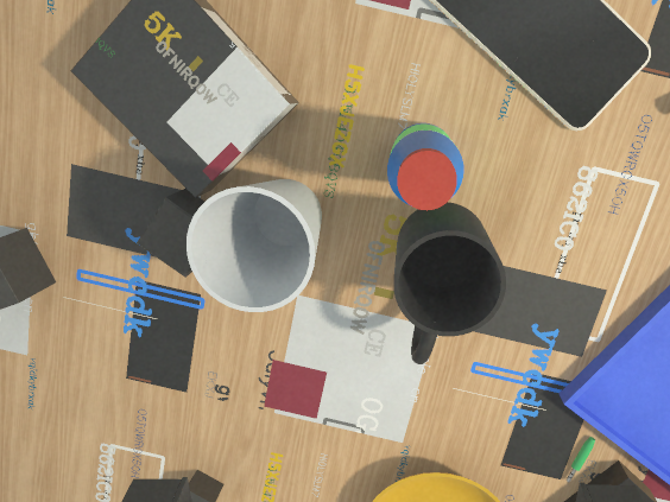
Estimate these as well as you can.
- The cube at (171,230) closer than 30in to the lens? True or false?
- True
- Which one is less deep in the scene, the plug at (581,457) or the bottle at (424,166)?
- The bottle is closer to the camera.
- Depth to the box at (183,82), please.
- Close to 38.4cm.
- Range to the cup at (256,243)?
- 42.1cm from the camera.
